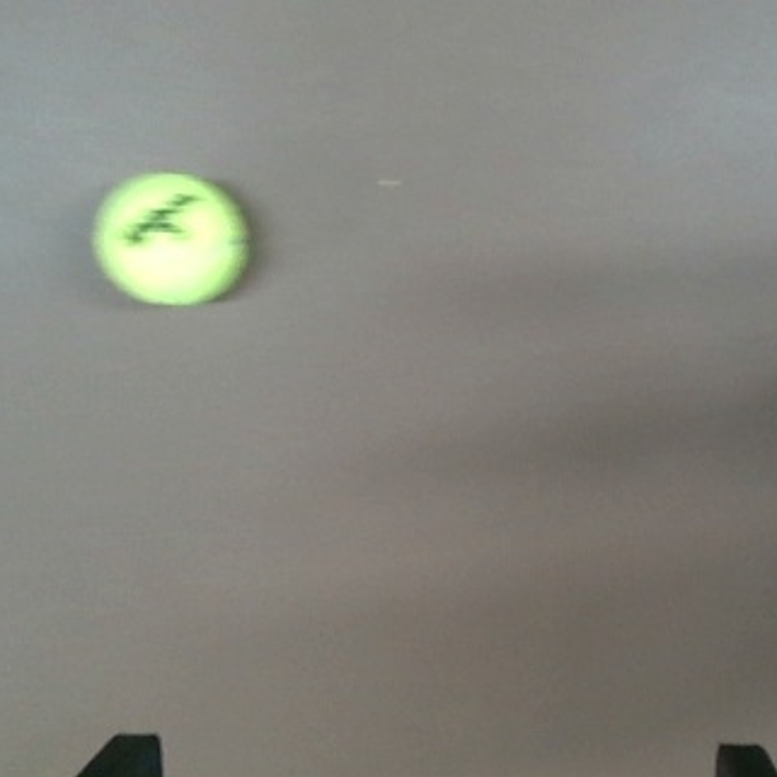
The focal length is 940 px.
### Would moving the tennis ball at 170,236 left or right bring it to the horizontal centre of the image?
right

### With an aperture of 10 cm, is the gripper wide enough for the tennis ball at 170,236?
yes

